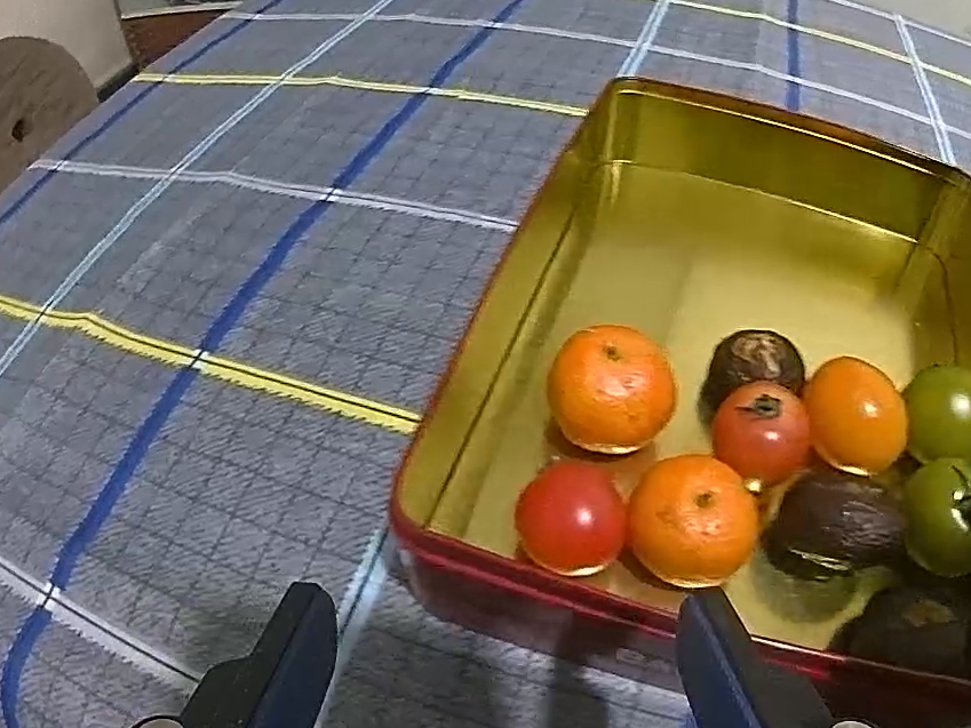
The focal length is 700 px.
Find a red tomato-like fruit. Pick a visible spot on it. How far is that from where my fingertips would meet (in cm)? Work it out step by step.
Where the fingertips would meet: at (500, 596), depth ~ 13.1 cm
Red tomato-like fruit: at (572, 514), depth ~ 18.6 cm
Ahead = object depth - fingertip depth = 18.6 - 13.1 = 5.5 cm
Right of the fingertips ~ 1.9 cm
Down from the fingertips ~ -0.8 cm
Straight-line distance = sqrt(ahead**2 + right**2 + down**2) = sqrt(5.5**2 + 1.9**2 + (-0.8)**2) = 5.9 cm
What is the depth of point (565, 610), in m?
0.157
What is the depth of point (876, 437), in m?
0.201
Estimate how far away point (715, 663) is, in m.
0.097
